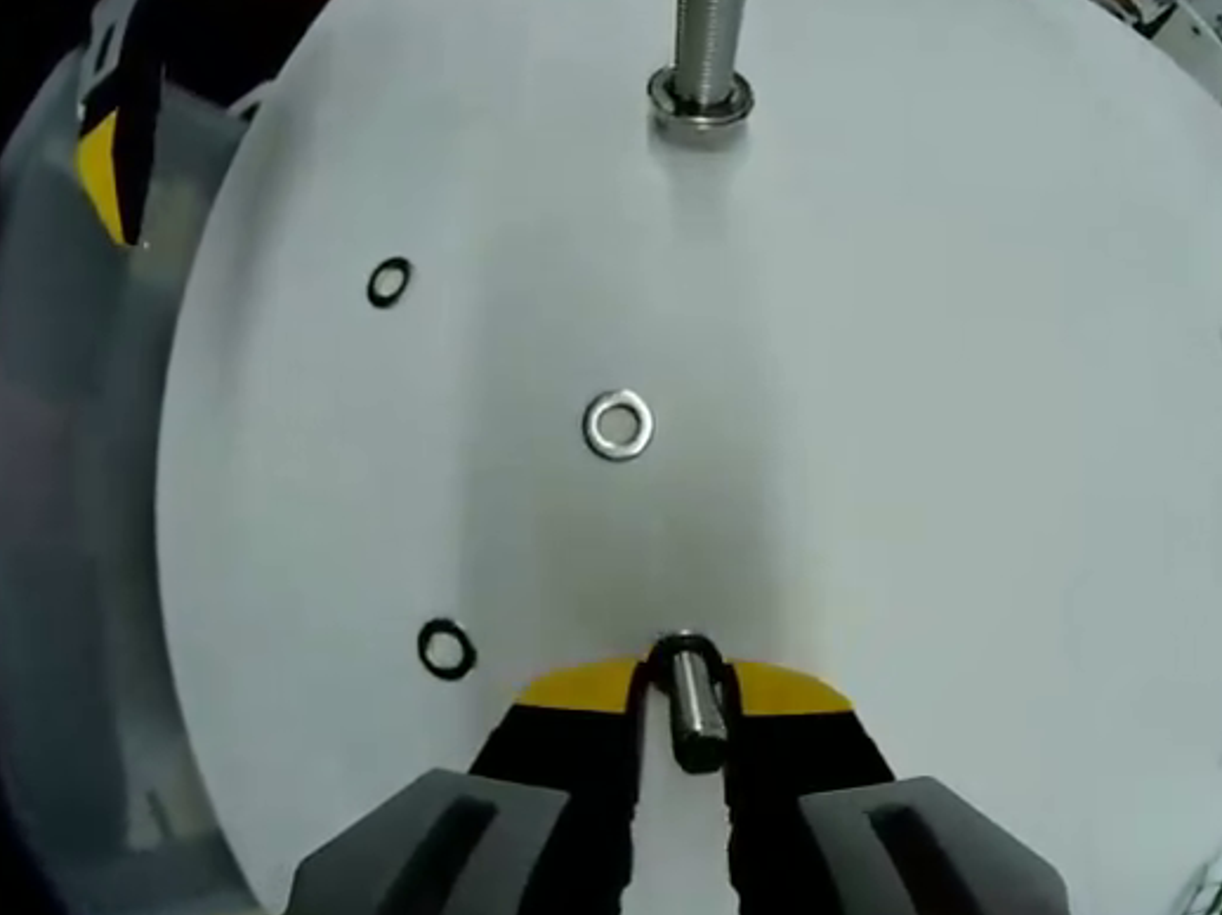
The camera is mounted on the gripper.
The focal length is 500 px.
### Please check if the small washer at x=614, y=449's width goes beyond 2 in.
nope

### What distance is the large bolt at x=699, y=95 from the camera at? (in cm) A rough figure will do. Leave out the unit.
13

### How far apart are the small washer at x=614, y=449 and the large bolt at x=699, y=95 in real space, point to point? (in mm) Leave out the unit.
118

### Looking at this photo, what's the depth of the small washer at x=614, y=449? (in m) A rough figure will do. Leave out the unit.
0.14

